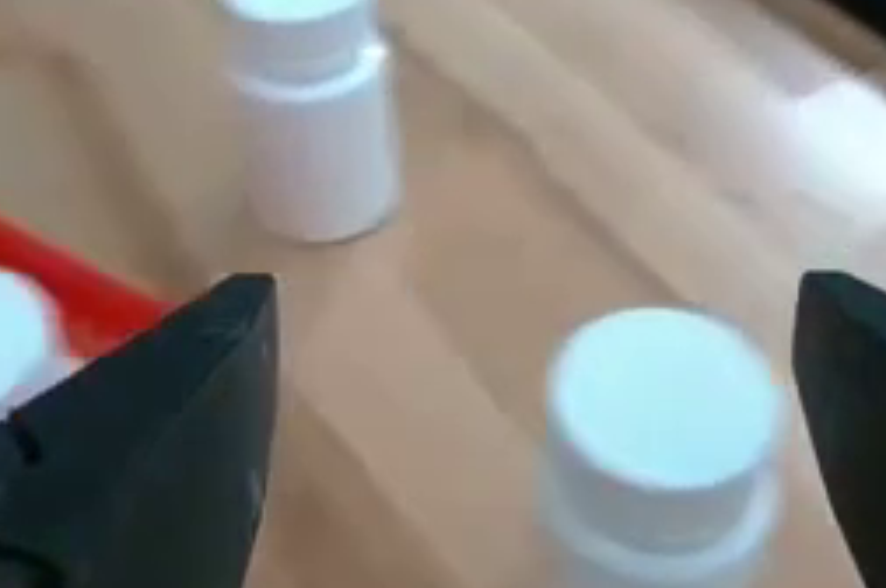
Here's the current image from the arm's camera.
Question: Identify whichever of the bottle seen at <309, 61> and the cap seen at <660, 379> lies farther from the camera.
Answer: the bottle

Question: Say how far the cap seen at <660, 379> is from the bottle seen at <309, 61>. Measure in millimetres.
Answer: roughly 126 millimetres

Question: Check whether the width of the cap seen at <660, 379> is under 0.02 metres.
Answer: nope

